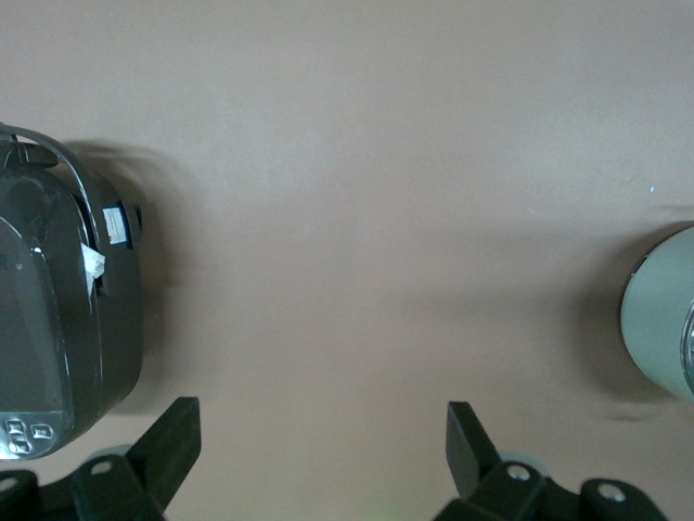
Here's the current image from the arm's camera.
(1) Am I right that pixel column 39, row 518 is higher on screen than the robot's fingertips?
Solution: No.
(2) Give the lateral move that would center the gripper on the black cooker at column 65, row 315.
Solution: Left: 0.298 m.
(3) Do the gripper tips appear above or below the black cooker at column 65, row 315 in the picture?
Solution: Below.
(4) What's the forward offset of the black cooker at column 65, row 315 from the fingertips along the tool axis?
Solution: 0.285 m.
